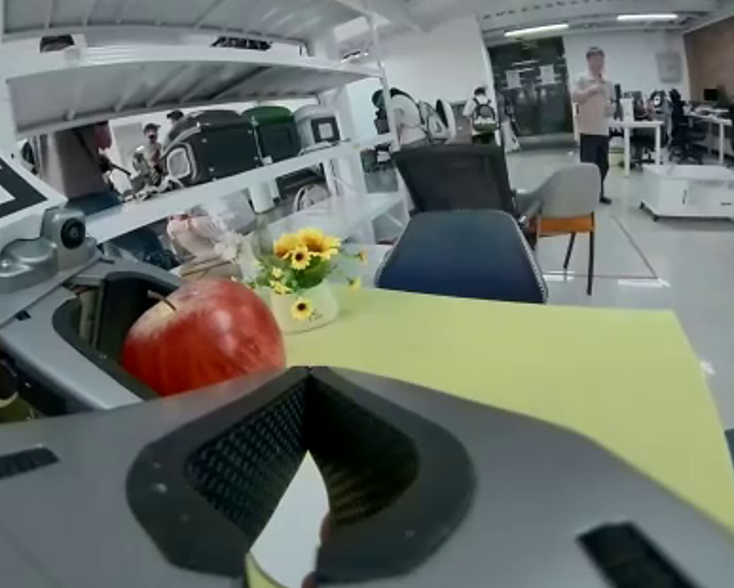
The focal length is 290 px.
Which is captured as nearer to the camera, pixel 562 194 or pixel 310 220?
pixel 562 194

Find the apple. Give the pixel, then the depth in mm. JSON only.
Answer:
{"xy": [201, 334], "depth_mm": 114}

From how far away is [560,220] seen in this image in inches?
54.57

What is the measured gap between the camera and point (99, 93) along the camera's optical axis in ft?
1.79

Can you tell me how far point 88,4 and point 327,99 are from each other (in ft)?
5.56

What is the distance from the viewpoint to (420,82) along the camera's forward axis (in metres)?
4.56

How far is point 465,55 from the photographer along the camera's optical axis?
13.510 feet

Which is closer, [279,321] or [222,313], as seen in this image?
[222,313]

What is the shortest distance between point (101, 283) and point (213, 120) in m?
0.93

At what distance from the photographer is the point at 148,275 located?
6.25 inches

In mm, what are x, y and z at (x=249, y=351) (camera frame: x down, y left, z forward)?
(29, 54, 128)

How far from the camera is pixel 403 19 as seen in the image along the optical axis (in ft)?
10.84

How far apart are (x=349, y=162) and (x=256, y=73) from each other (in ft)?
4.28

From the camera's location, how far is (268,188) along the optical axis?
3.79 m

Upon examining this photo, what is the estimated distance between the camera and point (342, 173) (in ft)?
7.27

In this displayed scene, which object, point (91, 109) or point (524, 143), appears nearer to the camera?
point (91, 109)

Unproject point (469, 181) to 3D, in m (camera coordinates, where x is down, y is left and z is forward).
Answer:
(-0.413, -0.405, 1.039)

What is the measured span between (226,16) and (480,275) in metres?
1.74
